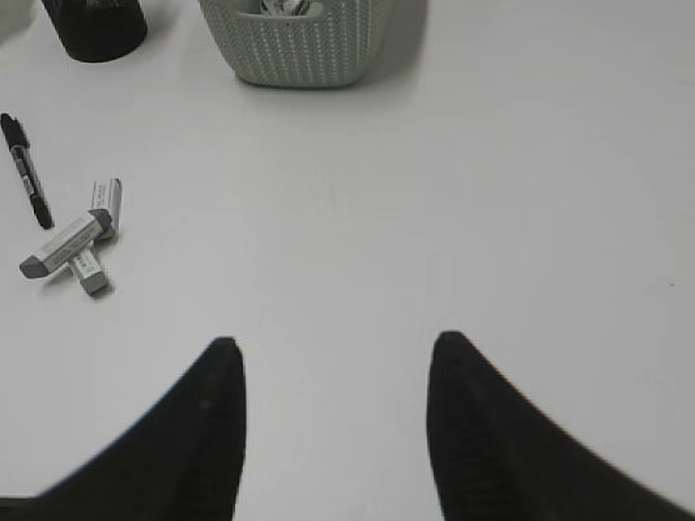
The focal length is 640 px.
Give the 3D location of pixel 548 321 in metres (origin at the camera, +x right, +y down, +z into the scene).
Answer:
(0.118, 0.036, 0.378)

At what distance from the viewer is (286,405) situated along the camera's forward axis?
0.359m

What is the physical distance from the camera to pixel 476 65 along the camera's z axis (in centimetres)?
52.9

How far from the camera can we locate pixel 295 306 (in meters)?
0.398

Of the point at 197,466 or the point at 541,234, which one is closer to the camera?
the point at 197,466

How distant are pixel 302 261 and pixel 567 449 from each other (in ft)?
1.127

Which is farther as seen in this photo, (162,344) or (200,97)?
(200,97)

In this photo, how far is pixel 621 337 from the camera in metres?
0.369

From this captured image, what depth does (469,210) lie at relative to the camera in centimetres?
43.4

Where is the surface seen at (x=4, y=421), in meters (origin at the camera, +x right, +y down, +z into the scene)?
(-0.195, 0.091, 0.368)

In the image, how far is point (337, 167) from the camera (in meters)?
0.470

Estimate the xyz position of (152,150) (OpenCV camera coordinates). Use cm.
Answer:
(-15.2, -8.6, 49.9)

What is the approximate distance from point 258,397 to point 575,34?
1.326 ft

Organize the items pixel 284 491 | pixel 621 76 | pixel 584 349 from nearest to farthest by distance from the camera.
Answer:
pixel 284 491
pixel 584 349
pixel 621 76

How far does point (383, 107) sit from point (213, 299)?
0.689ft

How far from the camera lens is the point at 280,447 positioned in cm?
34.6

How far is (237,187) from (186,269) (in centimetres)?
7.8

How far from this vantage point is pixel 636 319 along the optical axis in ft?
1.232

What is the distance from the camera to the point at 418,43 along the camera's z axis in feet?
1.817

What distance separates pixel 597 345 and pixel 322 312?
16.1 cm

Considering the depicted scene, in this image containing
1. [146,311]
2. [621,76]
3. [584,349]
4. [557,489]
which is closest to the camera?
[557,489]

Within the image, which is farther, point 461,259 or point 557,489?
point 461,259

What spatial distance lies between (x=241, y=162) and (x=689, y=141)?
0.323 metres
